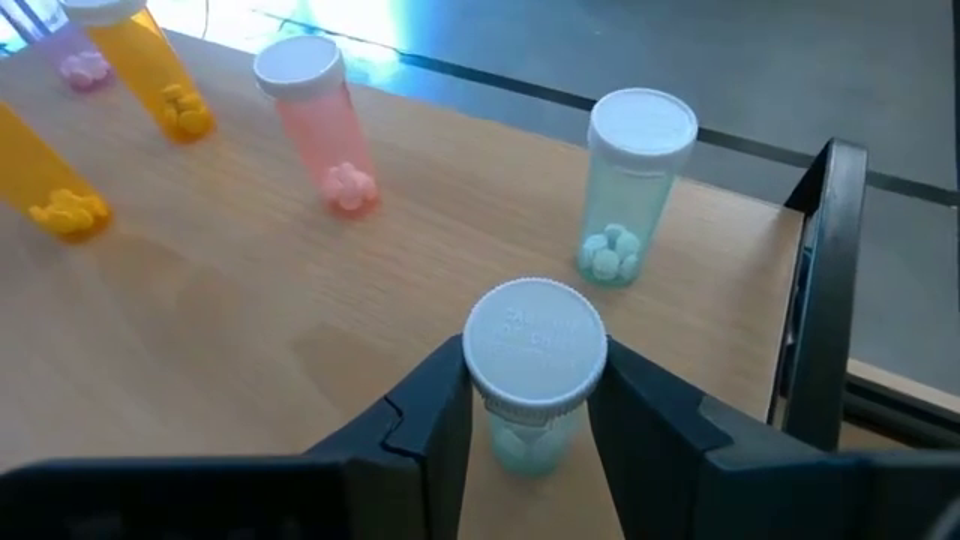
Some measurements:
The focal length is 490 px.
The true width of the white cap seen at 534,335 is 0.026 meters.
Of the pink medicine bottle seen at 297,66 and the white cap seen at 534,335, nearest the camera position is the white cap.
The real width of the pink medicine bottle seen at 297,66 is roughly 0.024 meters.
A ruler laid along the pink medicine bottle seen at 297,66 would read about 0.065 meters.
